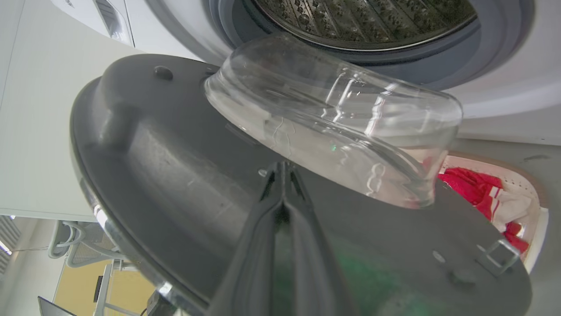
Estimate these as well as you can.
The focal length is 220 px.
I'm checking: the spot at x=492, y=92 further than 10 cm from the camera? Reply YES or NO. YES
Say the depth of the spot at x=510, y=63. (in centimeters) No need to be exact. 22 cm
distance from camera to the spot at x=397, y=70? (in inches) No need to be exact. 14 in
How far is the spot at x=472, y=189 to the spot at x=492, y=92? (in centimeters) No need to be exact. 29 cm
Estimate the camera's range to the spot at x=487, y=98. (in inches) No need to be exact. 12 in
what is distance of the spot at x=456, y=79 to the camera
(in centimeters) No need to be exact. 29 cm
